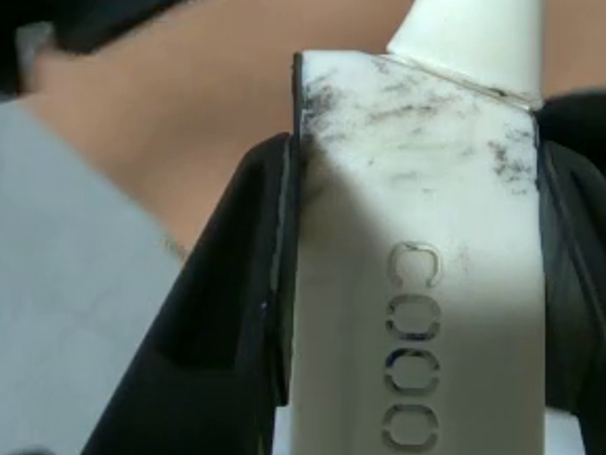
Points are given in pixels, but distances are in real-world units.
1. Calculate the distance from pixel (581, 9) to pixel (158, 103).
The distance of pixel (581, 9) from pixel (158, 103) is about 19.1 inches.
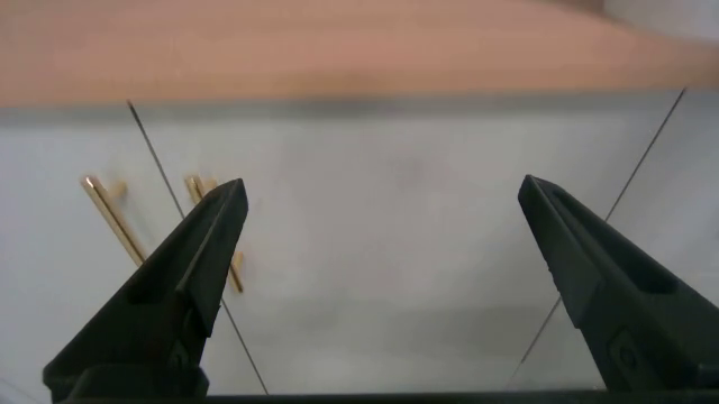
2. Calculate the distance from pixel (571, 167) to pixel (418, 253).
The distance of pixel (571, 167) from pixel (418, 253) is about 6.3 inches.
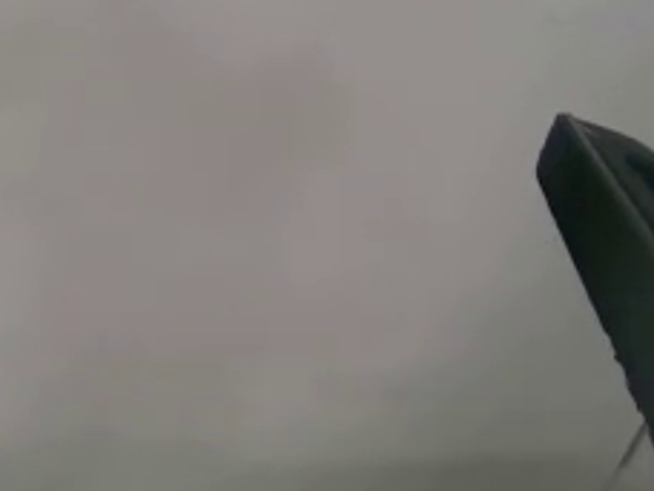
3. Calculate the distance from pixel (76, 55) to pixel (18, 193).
The distance of pixel (76, 55) from pixel (18, 193) is about 2.4 inches.
